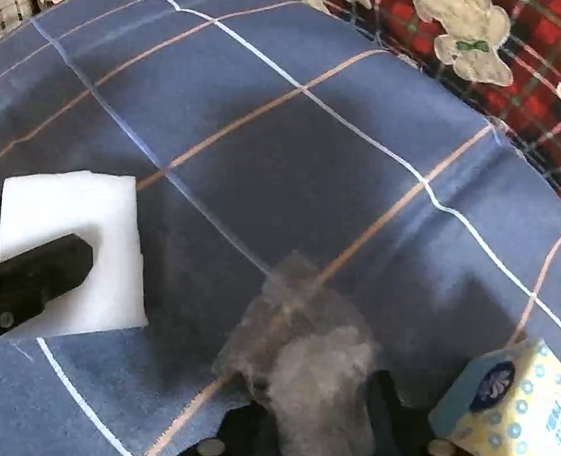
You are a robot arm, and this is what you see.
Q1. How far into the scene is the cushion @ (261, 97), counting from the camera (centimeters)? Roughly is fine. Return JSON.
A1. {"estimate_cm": 19}

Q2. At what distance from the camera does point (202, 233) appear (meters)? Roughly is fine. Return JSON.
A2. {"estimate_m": 0.15}

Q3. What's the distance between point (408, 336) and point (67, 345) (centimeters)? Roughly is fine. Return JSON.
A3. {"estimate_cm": 14}

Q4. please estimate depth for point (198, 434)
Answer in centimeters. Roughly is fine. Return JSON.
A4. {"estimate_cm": 11}

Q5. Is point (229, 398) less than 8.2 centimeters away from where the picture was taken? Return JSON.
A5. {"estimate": false}

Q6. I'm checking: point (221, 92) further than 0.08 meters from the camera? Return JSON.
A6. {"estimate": true}

